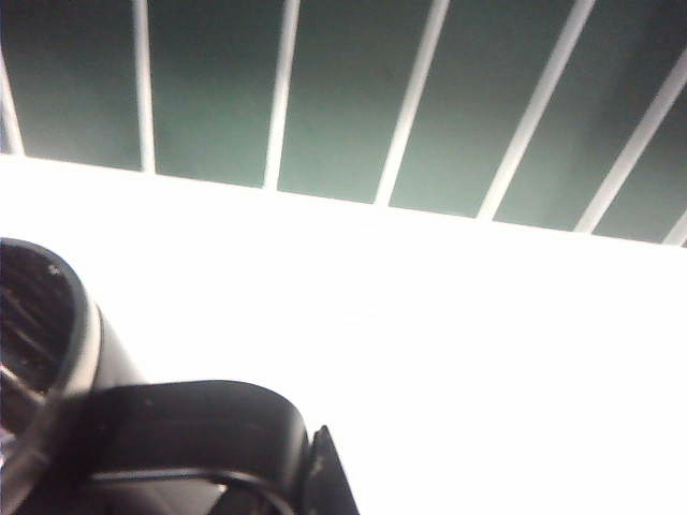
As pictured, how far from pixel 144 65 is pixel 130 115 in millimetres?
32

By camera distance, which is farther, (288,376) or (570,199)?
(570,199)

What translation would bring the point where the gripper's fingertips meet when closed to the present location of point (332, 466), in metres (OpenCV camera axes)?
(0.006, -0.001, -0.011)

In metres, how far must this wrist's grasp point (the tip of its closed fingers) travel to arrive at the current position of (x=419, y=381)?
0.217

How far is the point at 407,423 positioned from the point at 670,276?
0.255 metres

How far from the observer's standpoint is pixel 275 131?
0.981 feet

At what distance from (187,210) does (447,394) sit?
0.661ft

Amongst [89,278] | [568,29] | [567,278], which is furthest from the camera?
[567,278]

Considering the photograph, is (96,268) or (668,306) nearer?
(96,268)

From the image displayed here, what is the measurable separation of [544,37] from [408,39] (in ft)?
0.247

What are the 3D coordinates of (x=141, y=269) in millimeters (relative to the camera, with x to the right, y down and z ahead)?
(-138, 9, 325)

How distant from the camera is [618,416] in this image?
312mm

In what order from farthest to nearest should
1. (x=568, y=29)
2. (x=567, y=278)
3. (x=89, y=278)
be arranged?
(x=567, y=278) > (x=89, y=278) > (x=568, y=29)

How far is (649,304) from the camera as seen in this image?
15.66 inches

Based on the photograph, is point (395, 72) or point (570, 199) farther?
point (570, 199)

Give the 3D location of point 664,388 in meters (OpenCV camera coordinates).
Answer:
(0.218, 0.092, 0.339)

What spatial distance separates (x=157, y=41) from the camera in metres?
0.263

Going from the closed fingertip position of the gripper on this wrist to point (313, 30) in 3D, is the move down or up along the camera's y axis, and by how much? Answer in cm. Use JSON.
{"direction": "up", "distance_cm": 15.8}

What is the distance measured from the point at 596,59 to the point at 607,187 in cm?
9.4

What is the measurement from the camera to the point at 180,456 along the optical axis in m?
0.079

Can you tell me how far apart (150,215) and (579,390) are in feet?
0.993

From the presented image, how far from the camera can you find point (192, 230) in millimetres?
326

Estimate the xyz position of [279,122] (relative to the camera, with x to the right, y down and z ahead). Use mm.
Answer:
(-42, -81, 295)

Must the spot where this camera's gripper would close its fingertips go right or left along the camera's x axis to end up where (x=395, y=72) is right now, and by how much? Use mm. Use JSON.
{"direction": "right", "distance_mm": 35}

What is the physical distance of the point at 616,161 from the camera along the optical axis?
324 millimetres

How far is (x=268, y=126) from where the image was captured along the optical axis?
0.971ft

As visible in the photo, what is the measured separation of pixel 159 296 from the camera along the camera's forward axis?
312 mm
